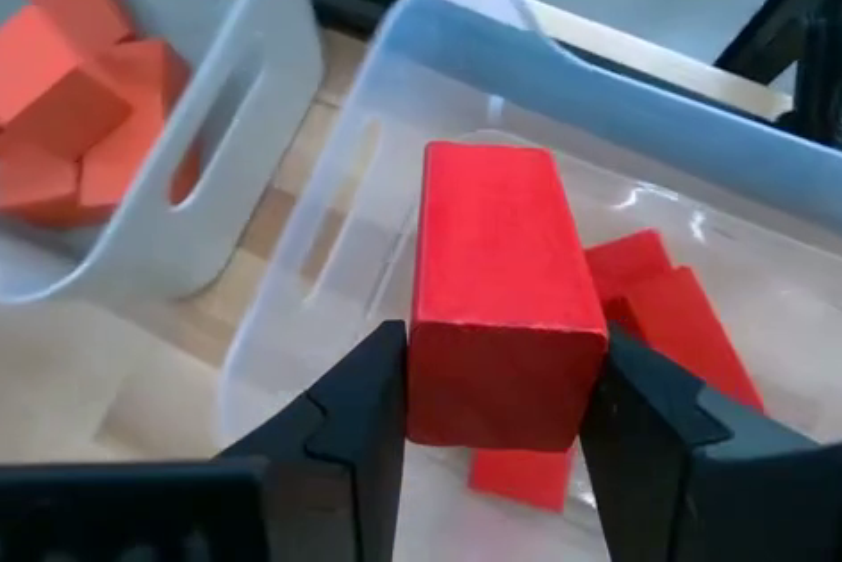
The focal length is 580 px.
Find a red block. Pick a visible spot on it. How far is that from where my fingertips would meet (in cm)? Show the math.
Where the fingertips would meet: at (486, 342), depth ≈ 10.9 cm
Red block: at (505, 329), depth ≈ 8.2 cm
Forward = object depth - fingertip depth = 8.2 - 10.9 = -2.7 cm
Right of the fingertips ≈ 0.0 cm
Down from the fingertips ≈ -0.6 cm
Straight-line distance = √(forward² + right² + down²) = √((-2.7)² + 0.0² + (-0.6)²) = 2.8 cm
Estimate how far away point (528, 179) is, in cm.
11.7
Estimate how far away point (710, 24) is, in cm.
113.1
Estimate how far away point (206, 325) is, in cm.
22.3
